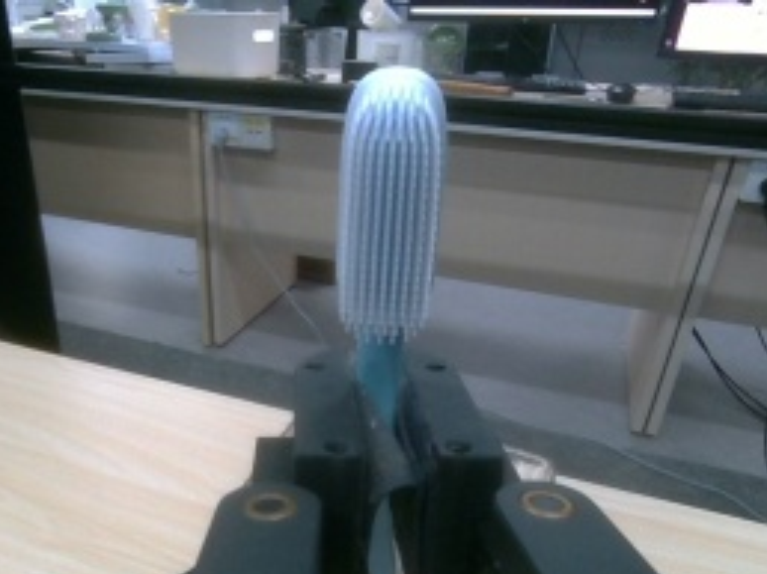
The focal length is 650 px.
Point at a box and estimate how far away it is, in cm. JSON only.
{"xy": [224, 40], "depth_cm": 144.8}
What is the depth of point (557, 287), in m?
1.456
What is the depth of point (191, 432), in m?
0.468
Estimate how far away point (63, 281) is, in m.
2.294
